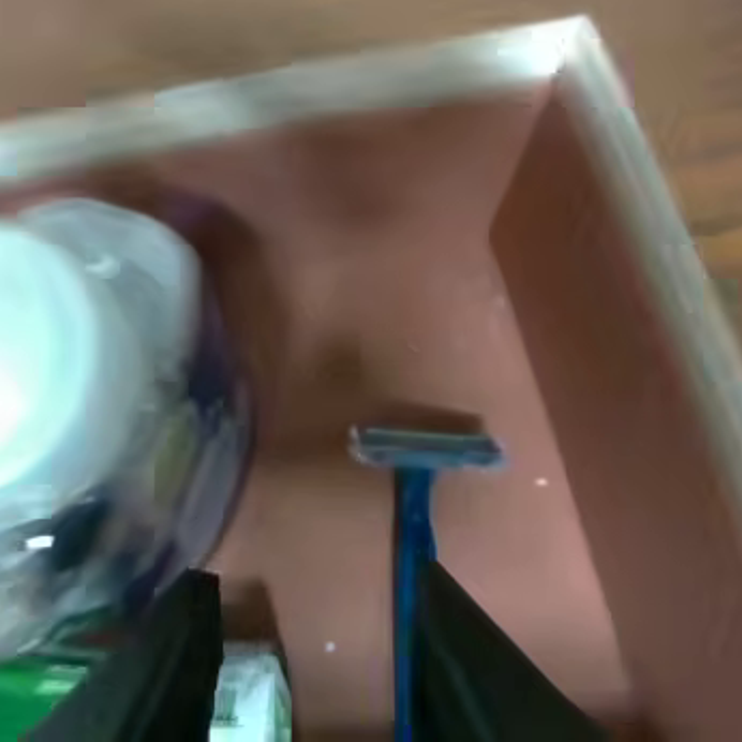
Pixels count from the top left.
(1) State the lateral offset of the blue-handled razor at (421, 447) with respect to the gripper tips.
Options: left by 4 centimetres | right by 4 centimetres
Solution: right by 4 centimetres
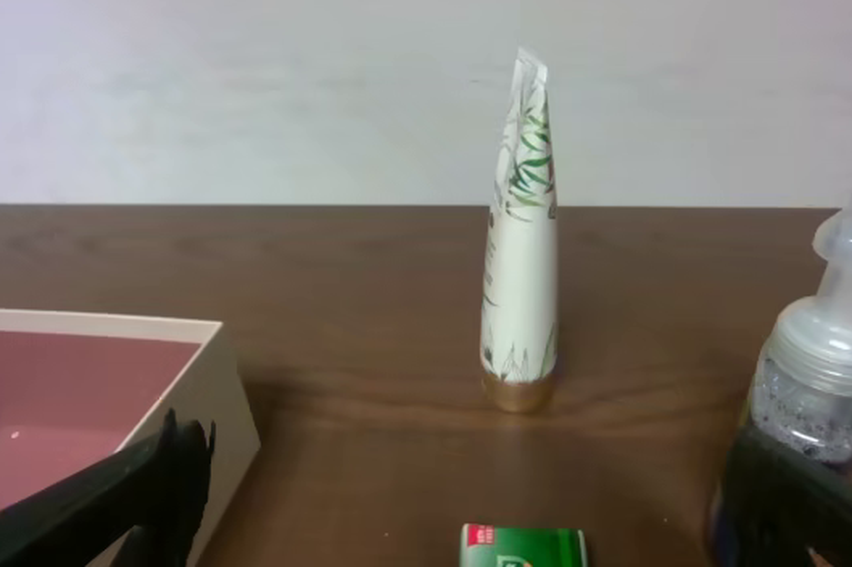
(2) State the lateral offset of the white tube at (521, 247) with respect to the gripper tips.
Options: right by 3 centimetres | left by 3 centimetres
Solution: right by 3 centimetres
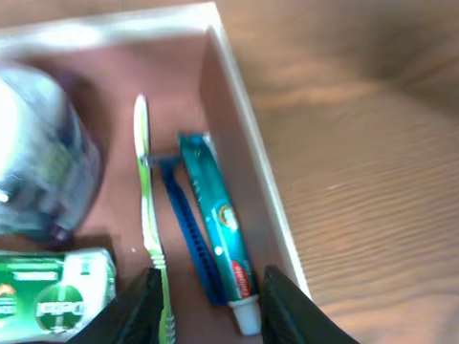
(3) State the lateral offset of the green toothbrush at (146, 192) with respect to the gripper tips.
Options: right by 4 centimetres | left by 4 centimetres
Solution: left by 4 centimetres
